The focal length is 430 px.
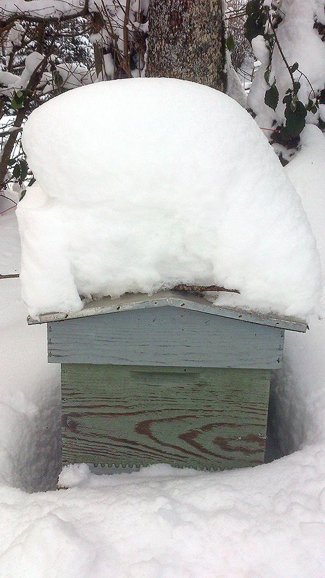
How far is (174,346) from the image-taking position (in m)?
1.25

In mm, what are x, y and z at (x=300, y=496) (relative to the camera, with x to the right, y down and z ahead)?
(347, 519, 1084)

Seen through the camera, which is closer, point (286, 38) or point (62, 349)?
point (62, 349)

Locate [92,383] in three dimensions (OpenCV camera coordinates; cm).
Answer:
(-21, 29, 132)

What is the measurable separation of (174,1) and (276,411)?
195 centimetres

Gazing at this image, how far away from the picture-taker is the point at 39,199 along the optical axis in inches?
50.9

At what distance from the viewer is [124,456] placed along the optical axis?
1.38 meters

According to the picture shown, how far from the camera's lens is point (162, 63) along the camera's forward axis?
87.0 inches

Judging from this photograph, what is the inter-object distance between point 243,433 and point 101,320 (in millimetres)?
574

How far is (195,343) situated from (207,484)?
0.38 meters

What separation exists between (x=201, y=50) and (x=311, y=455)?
6.34 ft

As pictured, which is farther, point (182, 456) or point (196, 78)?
point (196, 78)

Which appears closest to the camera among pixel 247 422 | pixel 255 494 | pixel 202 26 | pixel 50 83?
pixel 255 494

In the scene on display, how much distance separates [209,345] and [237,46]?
17.1ft

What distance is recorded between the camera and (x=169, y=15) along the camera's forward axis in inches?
83.5

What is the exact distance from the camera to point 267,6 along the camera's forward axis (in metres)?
2.21

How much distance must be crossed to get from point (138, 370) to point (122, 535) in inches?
17.1

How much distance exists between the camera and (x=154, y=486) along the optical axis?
1.22 metres

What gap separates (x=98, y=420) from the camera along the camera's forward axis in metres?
1.36

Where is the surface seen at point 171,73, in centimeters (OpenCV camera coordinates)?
(5, -109, 220)

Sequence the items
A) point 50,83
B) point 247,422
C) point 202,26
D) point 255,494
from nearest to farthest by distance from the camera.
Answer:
point 255,494 < point 247,422 < point 202,26 < point 50,83

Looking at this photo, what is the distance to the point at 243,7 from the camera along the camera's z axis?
9.75 ft
